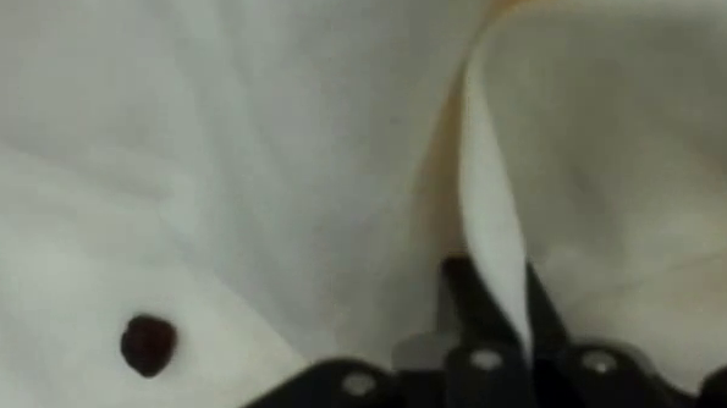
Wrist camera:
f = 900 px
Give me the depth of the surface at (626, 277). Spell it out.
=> Eighteen centimetres
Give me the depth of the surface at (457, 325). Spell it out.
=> Fifteen centimetres
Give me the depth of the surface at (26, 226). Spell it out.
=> Twenty centimetres
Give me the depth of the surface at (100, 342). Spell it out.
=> Twenty-one centimetres
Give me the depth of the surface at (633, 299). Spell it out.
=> Eighteen centimetres
